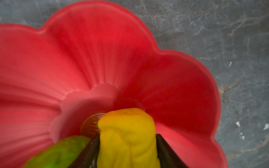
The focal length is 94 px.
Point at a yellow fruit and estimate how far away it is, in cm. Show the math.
Location: (128, 138)
Opposite edges: (99, 137), (155, 137)
Apparent size = 155 − 99 = 56 px
Physical size ≈ 4.6 cm
Distance from the camera = focal length × physical size ÷ apparent size = 94 × 4.6 ÷ 56 = 7.7 cm
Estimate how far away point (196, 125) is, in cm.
9.3
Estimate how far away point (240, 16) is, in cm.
12.2
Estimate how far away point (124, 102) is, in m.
0.13
